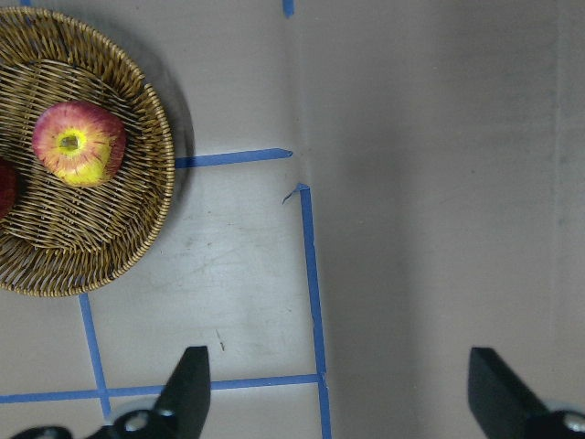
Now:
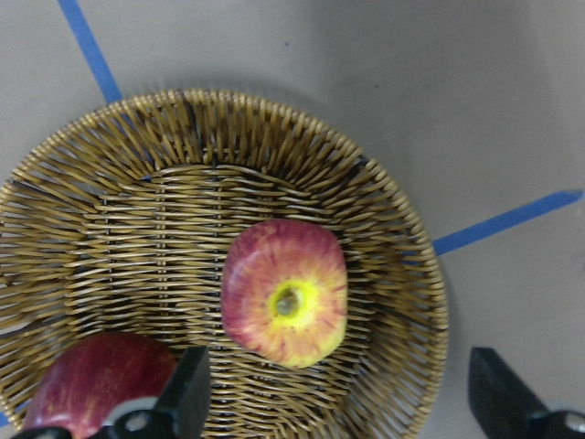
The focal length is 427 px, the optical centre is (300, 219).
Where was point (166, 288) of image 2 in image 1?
[26, 134]
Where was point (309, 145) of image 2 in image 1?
[120, 66]
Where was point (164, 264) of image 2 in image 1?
[28, 118]
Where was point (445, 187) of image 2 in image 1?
[210, 124]
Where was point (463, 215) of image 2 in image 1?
[218, 145]
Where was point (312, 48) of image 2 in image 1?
[149, 15]
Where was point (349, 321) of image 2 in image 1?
[134, 191]
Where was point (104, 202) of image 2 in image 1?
[2, 68]
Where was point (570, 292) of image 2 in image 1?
[273, 214]
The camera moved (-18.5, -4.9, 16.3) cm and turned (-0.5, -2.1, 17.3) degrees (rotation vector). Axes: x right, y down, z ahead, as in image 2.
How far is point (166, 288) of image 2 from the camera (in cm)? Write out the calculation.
In image 1: (26, 134)
Lens distortion: small
With the camera's turn undone = (26, 134) rotated by (0.5, 2.1, -17.3) degrees = (34, 213)
Parallax in x = 34 − 166 = -132 px
Pixels from centre = 34 − 300 = -266 px
Depth = (focal length × move right − pixels from centre × move ahead) / parallax = (427 × (-18.5) − (-266) × 16.3) / (-132) = (-7899.5 − (-4335.8)) / (-132) = -3563.7 / (-132) = 27.0 cm
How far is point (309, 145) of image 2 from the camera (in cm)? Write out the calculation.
In image 1: (120, 66)
Lens distortion: small
With the camera's turn undone = (120, 66) rotated by (0.5, 2.1, -17.3) degrees = (100, 122)
Parallax in x = 100 − 309 = -209 px
Pixels from centre = 100 − 300 = -200 px
Depth = (focal length × move right − pixels from centre × move ahead) / parallax = (427 × (-18.5) − (-200) × 16.3) / (-209) = (-7899.5 − (-3260)) / (-209) = -4639.5 / (-209) = 22.2 cm
